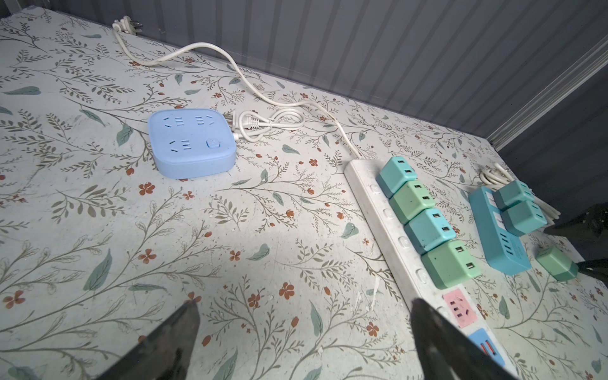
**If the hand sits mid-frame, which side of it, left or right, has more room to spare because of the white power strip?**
left

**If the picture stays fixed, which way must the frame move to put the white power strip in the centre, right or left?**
right

